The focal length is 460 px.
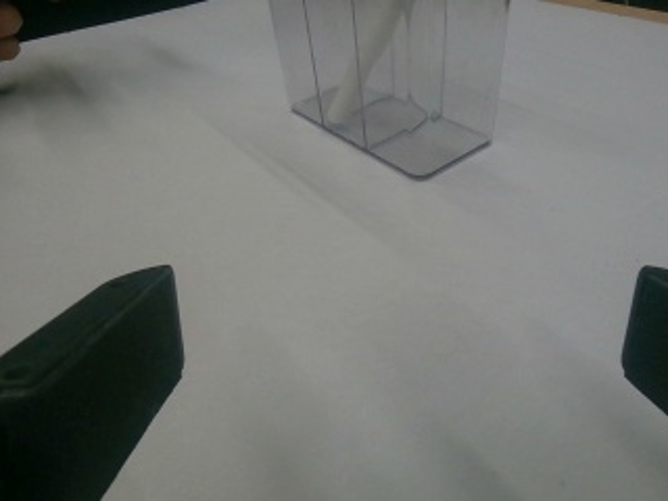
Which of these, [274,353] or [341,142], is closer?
[274,353]

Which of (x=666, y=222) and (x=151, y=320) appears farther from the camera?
(x=666, y=222)

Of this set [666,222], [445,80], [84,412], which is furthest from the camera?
[445,80]

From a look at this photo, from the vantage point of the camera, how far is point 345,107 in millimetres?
249

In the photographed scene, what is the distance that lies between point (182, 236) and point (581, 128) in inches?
8.79

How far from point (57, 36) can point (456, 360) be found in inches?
21.59

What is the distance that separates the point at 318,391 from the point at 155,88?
0.304 metres

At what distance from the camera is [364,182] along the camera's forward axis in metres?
0.232

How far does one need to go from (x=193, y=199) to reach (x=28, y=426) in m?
0.194

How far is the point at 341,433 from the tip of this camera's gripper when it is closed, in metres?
0.054

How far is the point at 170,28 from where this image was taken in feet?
1.587

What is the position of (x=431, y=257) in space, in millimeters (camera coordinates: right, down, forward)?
(40, 3, 186)

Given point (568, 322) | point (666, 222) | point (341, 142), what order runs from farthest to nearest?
point (341, 142), point (666, 222), point (568, 322)

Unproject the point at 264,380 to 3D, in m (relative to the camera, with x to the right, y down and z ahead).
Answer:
(-0.023, 0.043, 0.151)

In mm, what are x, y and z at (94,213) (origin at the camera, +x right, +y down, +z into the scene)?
(-121, -19, 234)

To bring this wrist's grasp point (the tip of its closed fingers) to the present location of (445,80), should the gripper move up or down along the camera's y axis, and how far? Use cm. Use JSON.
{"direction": "up", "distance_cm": 8.9}

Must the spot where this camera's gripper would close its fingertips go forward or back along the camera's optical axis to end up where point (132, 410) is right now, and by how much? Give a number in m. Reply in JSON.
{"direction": "back", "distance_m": 0.043}

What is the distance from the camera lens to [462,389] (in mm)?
141

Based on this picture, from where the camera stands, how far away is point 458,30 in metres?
0.204

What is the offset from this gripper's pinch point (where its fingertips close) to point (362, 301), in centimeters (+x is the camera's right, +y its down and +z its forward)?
(-0.3, 1.3, 6.0)

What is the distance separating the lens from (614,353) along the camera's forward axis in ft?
0.472

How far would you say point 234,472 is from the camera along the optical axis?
0.129 meters

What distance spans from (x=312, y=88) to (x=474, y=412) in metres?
0.204

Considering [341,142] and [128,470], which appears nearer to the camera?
[128,470]

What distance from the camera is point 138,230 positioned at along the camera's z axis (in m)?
0.221

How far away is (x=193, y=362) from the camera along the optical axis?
16.0cm

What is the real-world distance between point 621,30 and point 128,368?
434 millimetres
